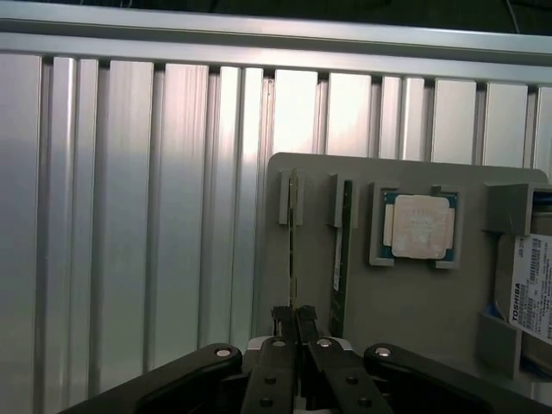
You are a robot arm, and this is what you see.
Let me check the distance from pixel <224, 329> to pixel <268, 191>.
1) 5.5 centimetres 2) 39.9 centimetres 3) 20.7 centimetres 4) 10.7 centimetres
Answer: 4)
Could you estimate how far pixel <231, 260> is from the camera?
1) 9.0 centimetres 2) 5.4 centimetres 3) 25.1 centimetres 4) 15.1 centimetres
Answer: 3)
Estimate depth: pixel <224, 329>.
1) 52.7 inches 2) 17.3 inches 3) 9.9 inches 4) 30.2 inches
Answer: 3)
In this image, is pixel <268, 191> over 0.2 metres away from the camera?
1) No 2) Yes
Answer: 2)
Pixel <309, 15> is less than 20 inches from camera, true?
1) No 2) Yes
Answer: 1)
